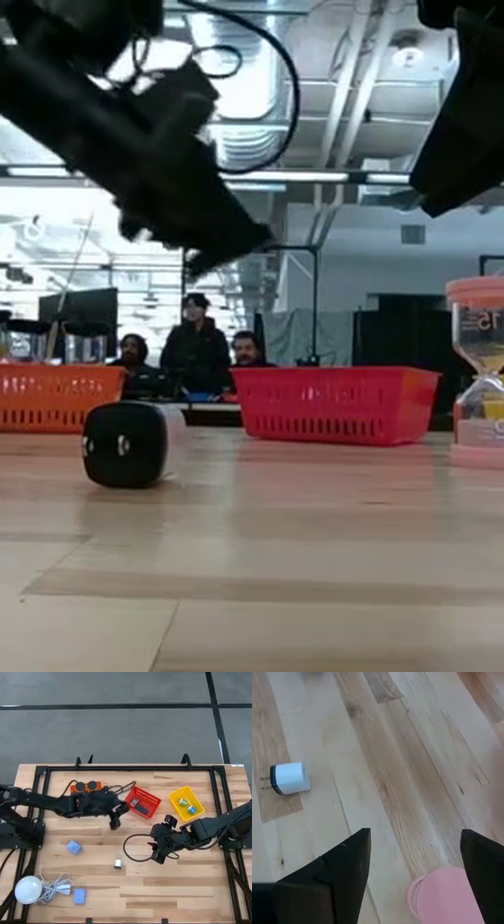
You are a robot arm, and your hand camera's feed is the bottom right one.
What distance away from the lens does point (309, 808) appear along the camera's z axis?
0.875ft

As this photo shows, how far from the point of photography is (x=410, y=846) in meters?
0.245

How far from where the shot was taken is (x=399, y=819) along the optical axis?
25.6 centimetres

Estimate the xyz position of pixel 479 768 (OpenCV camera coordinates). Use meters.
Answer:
(0.127, -0.037, 0.275)

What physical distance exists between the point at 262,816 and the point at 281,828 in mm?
28

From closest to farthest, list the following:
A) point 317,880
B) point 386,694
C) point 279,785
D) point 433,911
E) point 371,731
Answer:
point 317,880
point 433,911
point 279,785
point 371,731
point 386,694

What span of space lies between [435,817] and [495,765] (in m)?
0.107

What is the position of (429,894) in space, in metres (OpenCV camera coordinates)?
(0.032, 0.059, 0.137)

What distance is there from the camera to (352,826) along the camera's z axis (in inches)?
10.10

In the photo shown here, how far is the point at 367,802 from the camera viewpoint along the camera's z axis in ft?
0.873

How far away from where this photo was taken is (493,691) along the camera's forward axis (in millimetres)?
319

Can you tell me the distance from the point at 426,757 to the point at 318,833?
6.20 inches

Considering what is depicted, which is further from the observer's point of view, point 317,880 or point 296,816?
point 296,816

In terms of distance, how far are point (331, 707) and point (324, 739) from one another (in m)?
0.053

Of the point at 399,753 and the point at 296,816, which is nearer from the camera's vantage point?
the point at 296,816

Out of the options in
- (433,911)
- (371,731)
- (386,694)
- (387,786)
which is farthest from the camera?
(386,694)

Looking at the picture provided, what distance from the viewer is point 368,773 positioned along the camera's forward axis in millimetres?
280

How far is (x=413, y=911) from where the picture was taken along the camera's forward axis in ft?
0.720

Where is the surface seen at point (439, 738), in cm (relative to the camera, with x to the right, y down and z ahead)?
(8.1, -7.7, 29.3)

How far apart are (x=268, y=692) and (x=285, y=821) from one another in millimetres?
197

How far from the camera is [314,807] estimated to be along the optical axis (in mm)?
267

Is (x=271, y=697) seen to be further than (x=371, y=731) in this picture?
Yes

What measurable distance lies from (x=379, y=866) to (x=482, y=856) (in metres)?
0.170
